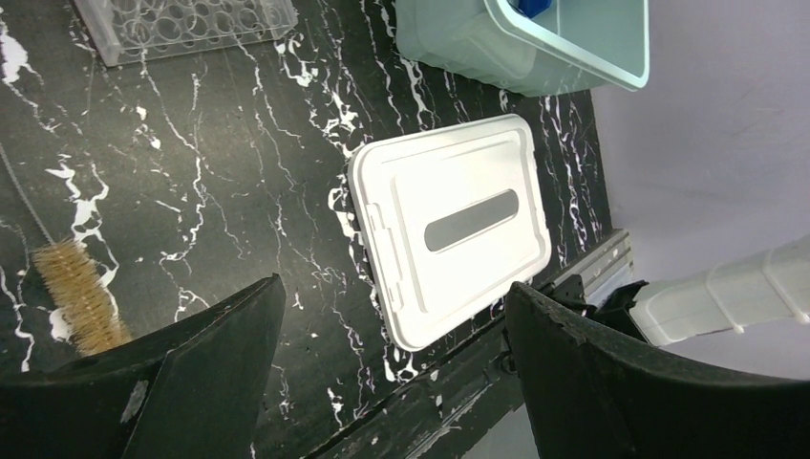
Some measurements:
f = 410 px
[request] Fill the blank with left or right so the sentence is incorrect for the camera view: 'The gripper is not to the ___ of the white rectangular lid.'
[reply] left
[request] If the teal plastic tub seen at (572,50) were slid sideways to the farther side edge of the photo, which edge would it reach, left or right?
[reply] left
